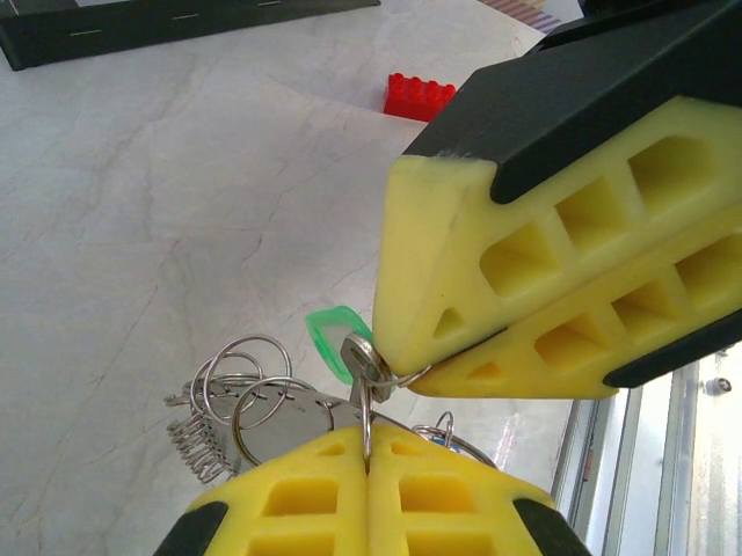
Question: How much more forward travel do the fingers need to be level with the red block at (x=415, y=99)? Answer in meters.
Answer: 0.358 meters.

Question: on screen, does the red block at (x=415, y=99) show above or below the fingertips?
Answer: Above.

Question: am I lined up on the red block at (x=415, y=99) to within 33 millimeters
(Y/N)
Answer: N.

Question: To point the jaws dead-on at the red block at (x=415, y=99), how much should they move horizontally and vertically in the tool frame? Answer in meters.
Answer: Right: 0.045 meters, then up: 0.040 meters.

